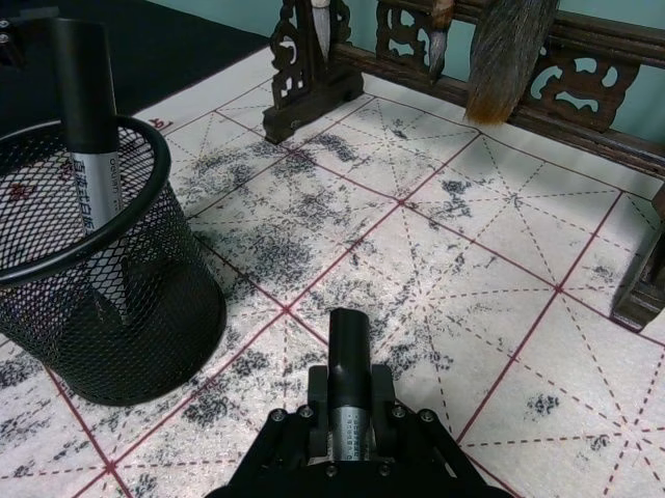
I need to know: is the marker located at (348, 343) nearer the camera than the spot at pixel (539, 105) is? yes
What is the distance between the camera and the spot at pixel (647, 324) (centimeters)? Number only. 19.4
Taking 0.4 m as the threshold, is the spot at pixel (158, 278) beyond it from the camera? no
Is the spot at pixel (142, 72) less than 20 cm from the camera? no
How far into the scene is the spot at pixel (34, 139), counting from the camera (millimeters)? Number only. 170
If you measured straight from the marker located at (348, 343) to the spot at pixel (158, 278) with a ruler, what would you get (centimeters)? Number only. 7.7
